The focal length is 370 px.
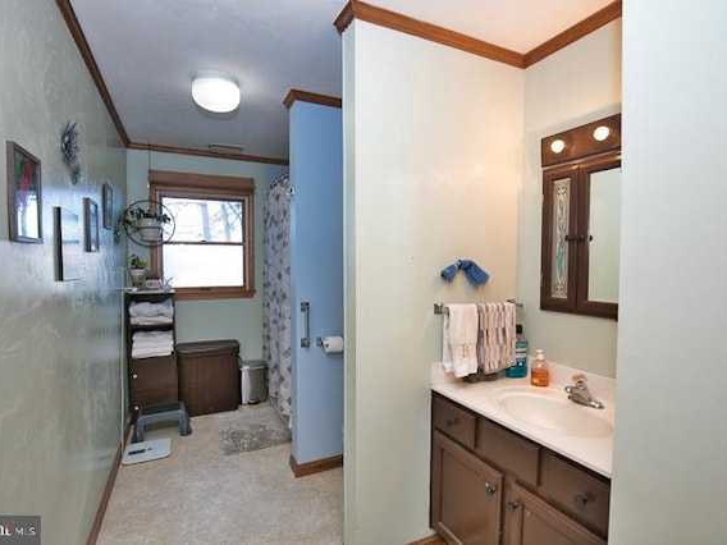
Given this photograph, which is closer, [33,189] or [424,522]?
[33,189]

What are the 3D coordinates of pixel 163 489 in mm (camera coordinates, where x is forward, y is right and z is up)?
(2382, -1279, -1385)

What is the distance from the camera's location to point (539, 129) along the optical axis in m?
1.94

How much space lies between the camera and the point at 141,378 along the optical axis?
131 inches

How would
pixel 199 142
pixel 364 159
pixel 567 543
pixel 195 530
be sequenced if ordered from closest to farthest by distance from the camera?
1. pixel 567 543
2. pixel 364 159
3. pixel 195 530
4. pixel 199 142

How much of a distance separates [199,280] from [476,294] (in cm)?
304

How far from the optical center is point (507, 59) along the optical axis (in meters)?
1.97

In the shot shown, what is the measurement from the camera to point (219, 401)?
361 centimetres

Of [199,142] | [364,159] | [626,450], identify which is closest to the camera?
[626,450]

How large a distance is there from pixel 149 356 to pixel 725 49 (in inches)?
153

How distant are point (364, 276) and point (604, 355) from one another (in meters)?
1.11

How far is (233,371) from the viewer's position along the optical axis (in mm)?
3679

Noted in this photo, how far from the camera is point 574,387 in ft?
5.46

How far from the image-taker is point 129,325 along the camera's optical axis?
11.0 ft

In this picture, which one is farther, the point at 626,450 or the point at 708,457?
the point at 626,450

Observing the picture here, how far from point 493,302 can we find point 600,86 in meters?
1.10

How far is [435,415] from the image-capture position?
1.83m

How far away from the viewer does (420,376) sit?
6.01 feet

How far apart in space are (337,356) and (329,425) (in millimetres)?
489

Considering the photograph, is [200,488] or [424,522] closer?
[424,522]

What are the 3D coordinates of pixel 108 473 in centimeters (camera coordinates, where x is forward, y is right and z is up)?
(232, -159, -126)

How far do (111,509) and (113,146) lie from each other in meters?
2.49

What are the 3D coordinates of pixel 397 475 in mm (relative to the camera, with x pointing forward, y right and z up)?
(1804, 163, -979)
